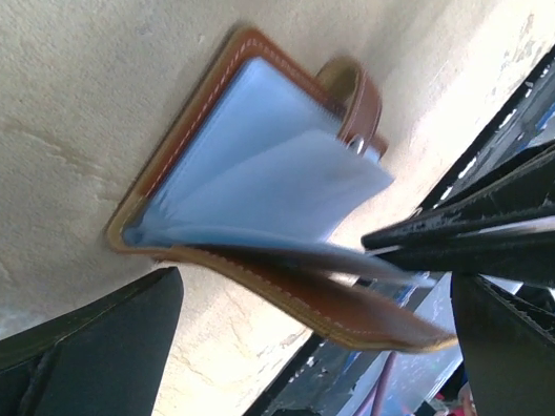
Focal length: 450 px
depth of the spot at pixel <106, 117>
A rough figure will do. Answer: Close to 12 cm.
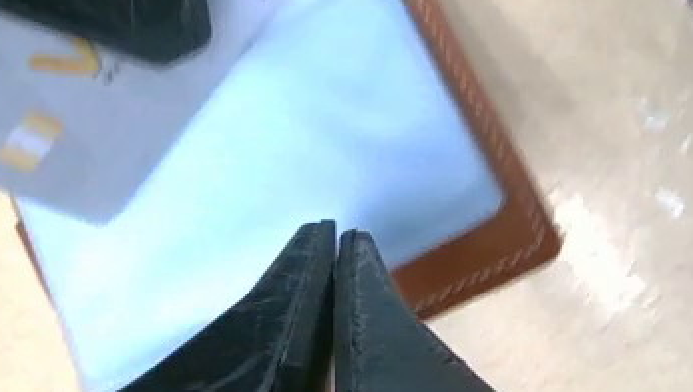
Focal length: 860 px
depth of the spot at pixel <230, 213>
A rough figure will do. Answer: Close to 18 cm.
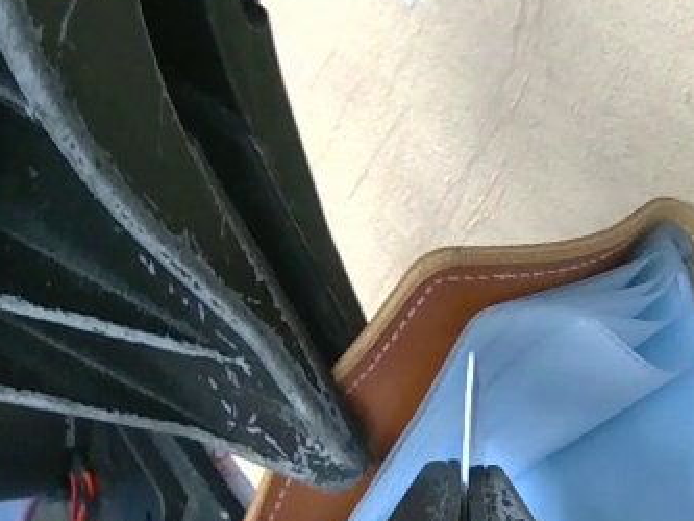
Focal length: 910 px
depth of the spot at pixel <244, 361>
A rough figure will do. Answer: Close to 14 cm.
